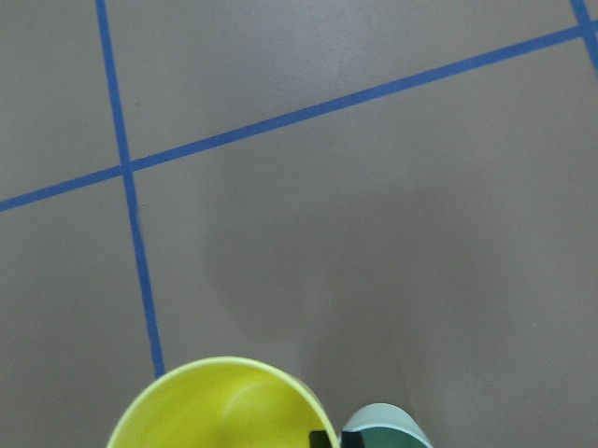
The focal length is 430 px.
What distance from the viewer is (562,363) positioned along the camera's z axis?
1.054ft

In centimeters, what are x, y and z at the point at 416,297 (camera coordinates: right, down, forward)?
(9.3, 6.0, 34.3)

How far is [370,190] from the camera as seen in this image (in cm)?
35.8

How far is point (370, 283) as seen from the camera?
0.351 metres

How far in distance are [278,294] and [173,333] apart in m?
0.100

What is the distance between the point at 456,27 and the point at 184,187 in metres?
0.269

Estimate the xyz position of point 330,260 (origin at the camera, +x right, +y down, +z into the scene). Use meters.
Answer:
(0.026, 0.032, 0.358)

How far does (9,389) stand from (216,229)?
0.246m

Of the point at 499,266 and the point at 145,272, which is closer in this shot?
the point at 499,266

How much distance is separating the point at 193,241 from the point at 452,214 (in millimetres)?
220

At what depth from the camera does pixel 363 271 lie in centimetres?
35.2

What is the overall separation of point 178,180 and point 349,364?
0.712ft

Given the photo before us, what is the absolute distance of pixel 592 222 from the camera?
32.6 centimetres

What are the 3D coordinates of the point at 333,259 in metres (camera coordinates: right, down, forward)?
(0.028, 0.030, 0.358)

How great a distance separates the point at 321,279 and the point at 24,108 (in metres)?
0.338

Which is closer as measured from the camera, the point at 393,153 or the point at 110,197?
the point at 393,153

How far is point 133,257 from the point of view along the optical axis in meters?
0.388

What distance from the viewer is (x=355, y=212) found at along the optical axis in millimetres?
358

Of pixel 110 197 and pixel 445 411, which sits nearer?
pixel 445 411

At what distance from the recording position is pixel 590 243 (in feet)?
1.068

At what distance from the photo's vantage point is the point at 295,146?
37.3 cm
